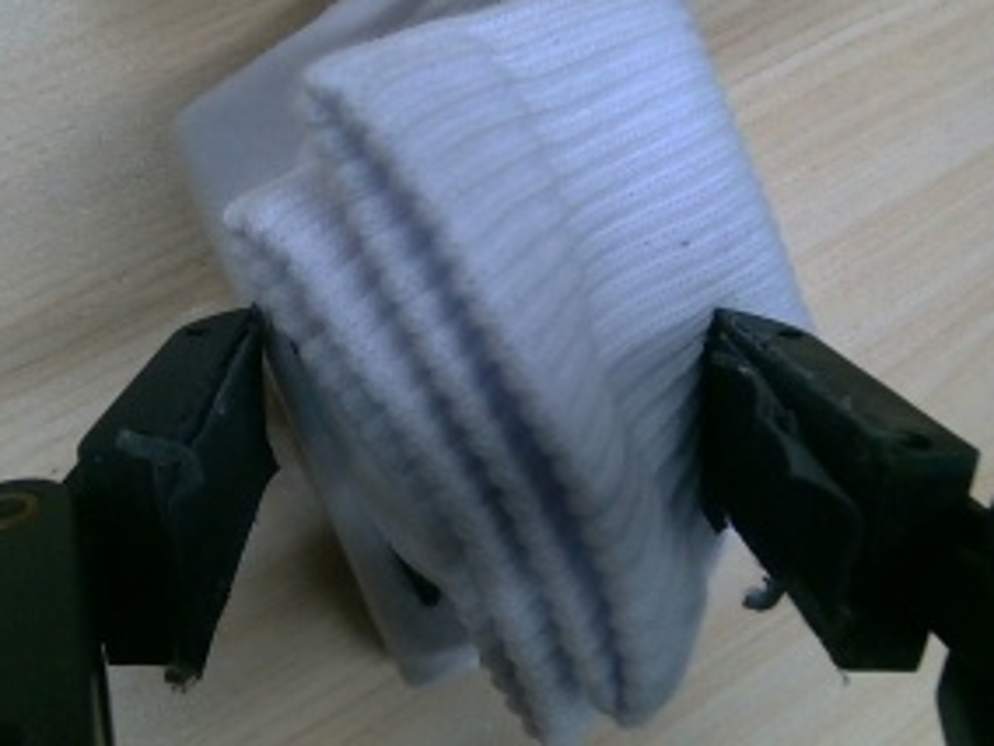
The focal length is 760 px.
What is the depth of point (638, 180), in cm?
9.0
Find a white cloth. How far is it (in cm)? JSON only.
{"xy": [495, 215], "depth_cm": 8.0}
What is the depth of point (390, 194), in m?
0.079
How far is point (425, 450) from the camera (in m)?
0.082
